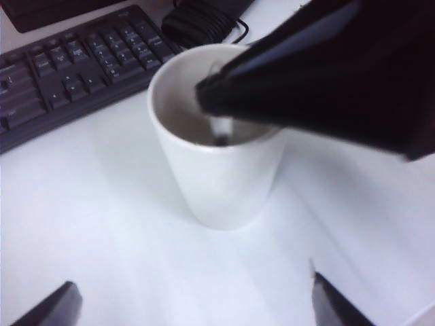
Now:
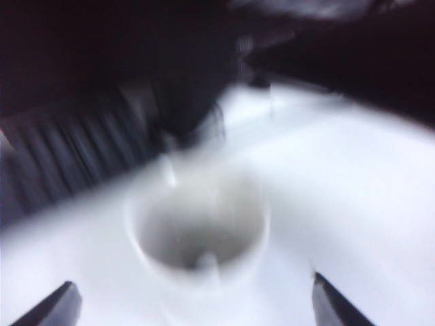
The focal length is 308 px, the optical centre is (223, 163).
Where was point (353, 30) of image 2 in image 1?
moved
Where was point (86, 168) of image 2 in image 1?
[103, 69]
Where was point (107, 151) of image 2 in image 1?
[123, 53]
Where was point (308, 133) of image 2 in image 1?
hidden
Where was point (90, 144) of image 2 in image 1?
[105, 45]
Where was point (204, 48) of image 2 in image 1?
out of view
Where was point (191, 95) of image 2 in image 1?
out of view
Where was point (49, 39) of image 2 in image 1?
out of view
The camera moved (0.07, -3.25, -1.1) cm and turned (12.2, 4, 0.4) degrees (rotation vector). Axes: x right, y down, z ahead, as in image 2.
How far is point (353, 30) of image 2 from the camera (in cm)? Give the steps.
In image 1: it moved, so can't triangulate
Depth by eye ≈ 9.8 cm
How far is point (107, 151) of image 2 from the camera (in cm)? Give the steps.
In image 1: (123, 53)
Lens distortion: small
Corrected for the turn = (123, 53) rotated by (-12.2, -4, -0.4) degrees = (104, 122)
Disparity in y = 122 - 151 = -29 px
Pixels from centre = 122 - 163 = -41 px
Depth = (focal length × move down - pixels from centre × move ahead) / disparity = (308 × (-3.25) - (-41) × (-1.1)) / (-29) = (-1001 - 45.1) / (-29) = -1046.1 / (-29) = 36.1 cm
